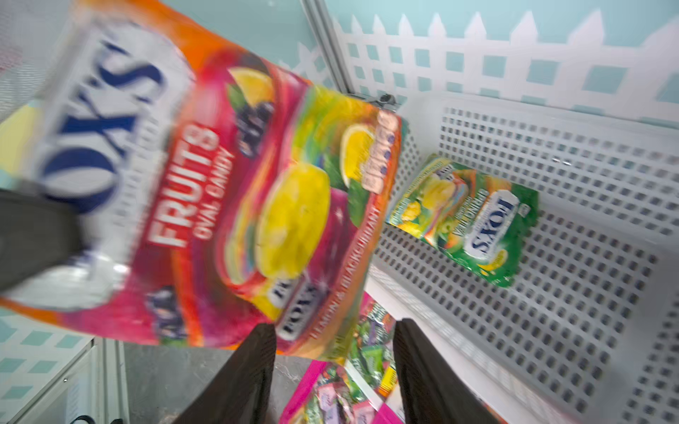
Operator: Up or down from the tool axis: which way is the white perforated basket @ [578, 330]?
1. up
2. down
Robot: 2.
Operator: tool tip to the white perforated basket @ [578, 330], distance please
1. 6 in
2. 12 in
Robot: 2.
